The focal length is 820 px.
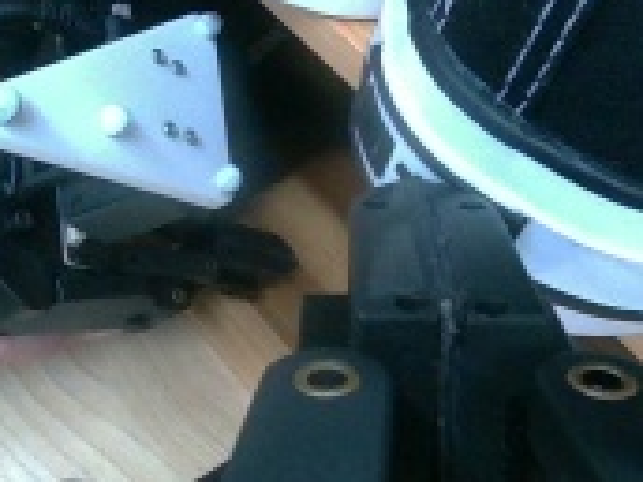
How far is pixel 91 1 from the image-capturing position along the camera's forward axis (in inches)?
8.89

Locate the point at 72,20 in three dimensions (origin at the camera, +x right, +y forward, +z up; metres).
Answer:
(-0.065, 0.213, 0.058)

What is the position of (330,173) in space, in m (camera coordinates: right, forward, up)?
(0.004, 0.360, 0.030)

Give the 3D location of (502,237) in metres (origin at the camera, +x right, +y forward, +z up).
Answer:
(0.021, 0.093, 0.000)

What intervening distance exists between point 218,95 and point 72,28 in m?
0.042

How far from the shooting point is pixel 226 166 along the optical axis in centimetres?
20.6

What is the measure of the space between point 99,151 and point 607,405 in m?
0.131

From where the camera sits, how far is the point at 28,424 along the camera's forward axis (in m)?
0.290

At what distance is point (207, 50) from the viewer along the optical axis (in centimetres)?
22.1

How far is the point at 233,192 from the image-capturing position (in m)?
0.202

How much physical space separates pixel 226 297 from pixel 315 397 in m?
0.248

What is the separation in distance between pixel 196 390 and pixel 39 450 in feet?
0.189

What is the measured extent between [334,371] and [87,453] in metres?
0.235

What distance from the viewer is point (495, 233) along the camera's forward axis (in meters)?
0.094

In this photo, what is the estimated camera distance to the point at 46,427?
0.952ft

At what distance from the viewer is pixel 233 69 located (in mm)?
228

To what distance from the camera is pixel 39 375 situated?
299 mm
